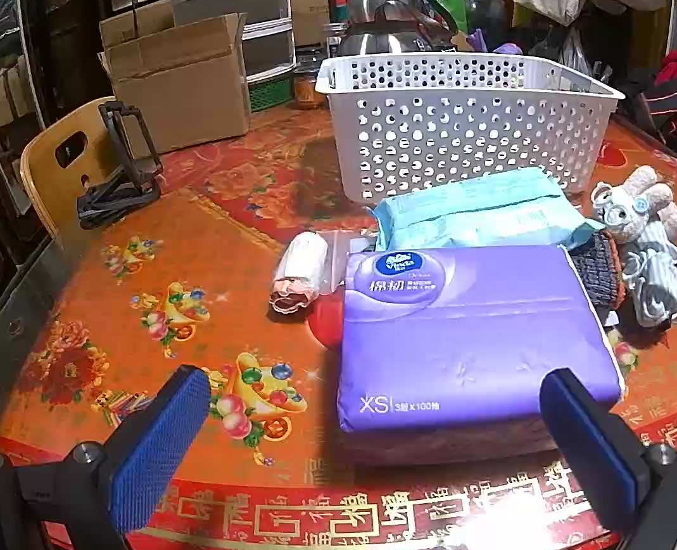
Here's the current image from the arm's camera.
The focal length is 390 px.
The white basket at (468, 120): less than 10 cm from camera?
nope
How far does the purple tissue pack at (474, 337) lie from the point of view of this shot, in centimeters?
Roughly 15 cm.
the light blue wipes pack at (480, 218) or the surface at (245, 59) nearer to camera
The light blue wipes pack at (480, 218), it seems.
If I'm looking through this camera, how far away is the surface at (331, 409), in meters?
Roughly 0.22 m from the viewpoint.
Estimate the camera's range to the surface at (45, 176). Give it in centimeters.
It's about 46 cm away.
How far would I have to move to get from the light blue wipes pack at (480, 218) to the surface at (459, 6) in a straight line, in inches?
approx 47 in
